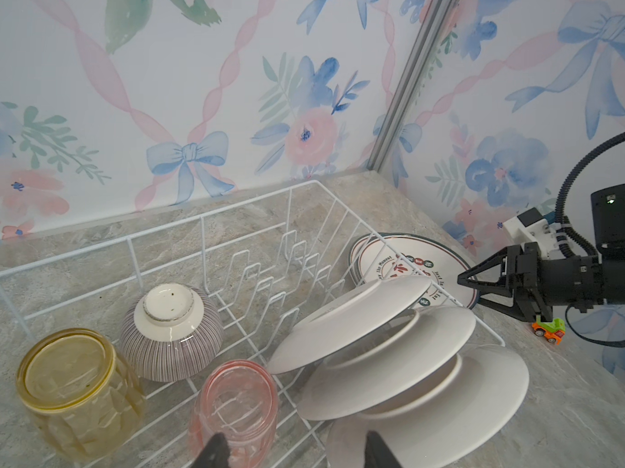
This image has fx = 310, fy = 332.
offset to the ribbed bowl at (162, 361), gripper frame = left by 13.3 centimetres; down by 12.7 centimetres; forward by 18.1 centimetres
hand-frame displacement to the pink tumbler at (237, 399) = left by 4.5 centimetres; down by 10.7 centimetres; forward by 11.7 centimetres
